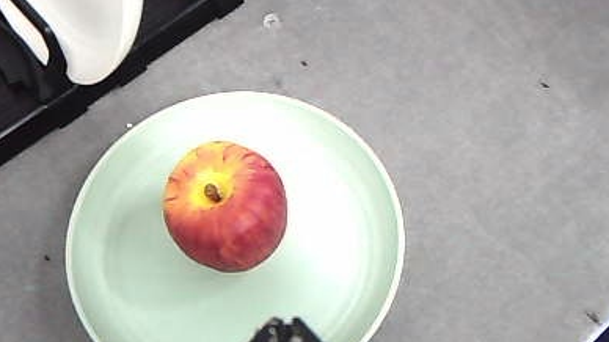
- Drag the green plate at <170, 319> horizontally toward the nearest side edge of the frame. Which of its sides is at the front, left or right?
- Left
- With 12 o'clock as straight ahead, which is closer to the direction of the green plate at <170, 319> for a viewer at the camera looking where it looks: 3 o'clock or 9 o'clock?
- 9 o'clock
